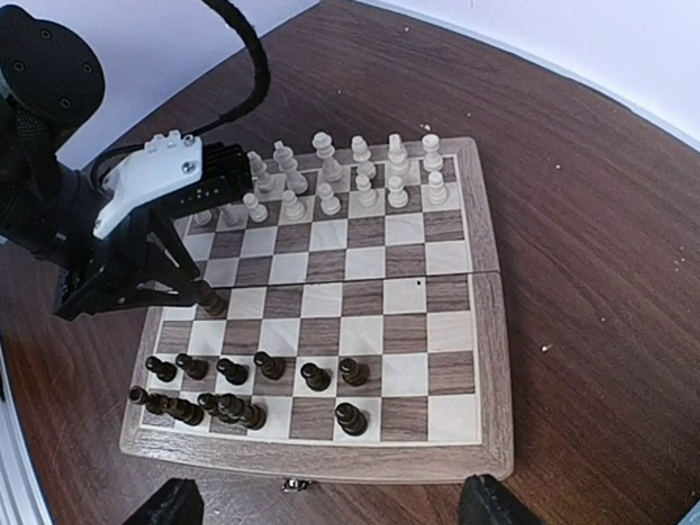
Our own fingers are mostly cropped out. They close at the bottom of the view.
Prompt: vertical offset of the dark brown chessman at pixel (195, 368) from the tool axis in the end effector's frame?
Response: down 0.107 m

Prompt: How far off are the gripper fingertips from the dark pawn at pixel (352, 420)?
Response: 0.166 m

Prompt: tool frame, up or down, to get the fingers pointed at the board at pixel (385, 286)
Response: down

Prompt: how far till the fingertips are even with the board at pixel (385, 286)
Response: 0.227 m

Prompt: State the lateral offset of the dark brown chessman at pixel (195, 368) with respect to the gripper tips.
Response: left 0.096 m

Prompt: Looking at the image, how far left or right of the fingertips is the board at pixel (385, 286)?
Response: right 0.043 m

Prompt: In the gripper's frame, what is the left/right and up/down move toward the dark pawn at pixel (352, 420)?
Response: right 0.015 m, down 0.099 m

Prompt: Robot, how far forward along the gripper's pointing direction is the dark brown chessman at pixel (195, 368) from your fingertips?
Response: 0.193 m

